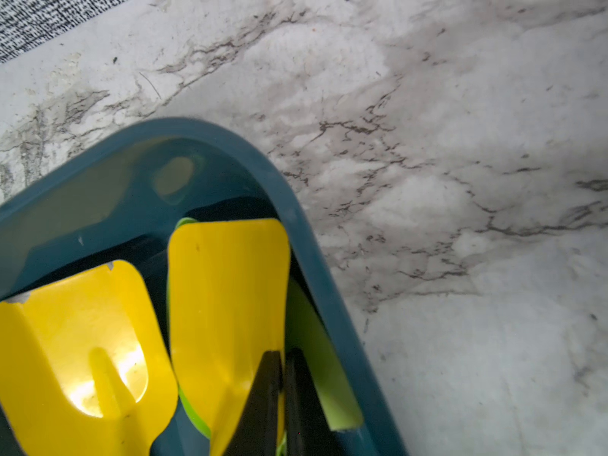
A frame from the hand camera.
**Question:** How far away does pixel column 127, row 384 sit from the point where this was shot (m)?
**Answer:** 0.12 m.

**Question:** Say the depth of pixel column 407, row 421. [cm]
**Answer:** 11 cm.

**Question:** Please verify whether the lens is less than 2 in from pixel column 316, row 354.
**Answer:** No.

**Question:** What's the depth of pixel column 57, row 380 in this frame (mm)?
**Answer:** 111 mm.

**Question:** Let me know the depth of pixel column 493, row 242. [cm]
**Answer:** 12 cm.

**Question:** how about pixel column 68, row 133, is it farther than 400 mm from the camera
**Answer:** No.

